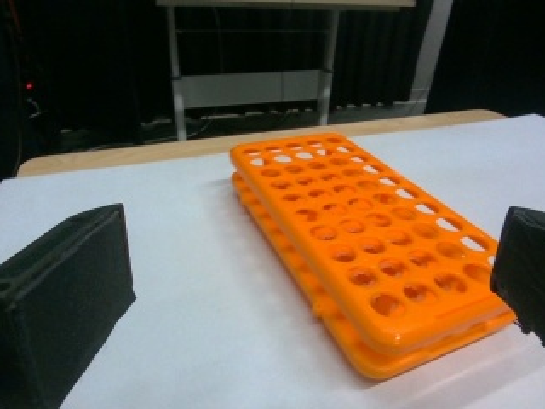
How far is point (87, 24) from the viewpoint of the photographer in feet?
4.930

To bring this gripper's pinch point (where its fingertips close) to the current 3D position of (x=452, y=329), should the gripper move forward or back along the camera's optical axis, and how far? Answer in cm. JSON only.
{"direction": "forward", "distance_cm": 7.7}

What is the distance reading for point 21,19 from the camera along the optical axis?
5.447 ft

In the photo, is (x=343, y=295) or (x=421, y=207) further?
(x=421, y=207)

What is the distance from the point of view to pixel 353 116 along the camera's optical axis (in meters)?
2.483

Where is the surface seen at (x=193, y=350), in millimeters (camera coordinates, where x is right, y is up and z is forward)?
(-47, -87, 221)

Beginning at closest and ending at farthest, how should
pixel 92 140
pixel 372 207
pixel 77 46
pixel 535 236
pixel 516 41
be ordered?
1. pixel 535 236
2. pixel 372 207
3. pixel 516 41
4. pixel 77 46
5. pixel 92 140

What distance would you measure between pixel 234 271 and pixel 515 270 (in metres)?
0.219

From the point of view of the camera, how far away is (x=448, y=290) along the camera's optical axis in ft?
0.684

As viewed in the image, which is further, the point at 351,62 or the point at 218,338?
the point at 351,62

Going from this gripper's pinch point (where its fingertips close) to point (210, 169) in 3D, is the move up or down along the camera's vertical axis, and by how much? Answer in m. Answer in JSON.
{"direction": "up", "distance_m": 0.047}

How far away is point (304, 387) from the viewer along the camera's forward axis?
204 mm

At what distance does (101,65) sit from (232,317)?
1649 millimetres

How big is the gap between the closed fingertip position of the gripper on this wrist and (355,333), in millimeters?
119

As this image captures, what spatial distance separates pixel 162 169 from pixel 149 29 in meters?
1.815

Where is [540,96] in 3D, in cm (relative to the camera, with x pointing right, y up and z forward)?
(82.3, 33.2, 111.8)

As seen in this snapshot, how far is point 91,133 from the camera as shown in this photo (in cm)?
184.5

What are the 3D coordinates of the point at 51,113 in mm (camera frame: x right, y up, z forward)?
(-1063, 439, 1782)

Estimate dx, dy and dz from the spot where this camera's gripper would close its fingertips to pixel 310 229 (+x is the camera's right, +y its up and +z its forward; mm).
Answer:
(15, -9, 135)

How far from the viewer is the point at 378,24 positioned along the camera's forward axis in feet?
7.671

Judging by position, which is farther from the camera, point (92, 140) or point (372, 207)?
point (92, 140)

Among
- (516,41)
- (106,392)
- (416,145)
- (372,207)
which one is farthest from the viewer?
(516,41)

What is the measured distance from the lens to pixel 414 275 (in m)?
0.214

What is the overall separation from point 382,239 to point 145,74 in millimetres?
2091

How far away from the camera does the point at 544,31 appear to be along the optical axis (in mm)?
1086

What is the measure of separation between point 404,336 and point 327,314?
52 millimetres

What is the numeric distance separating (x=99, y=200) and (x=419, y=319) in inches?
11.76
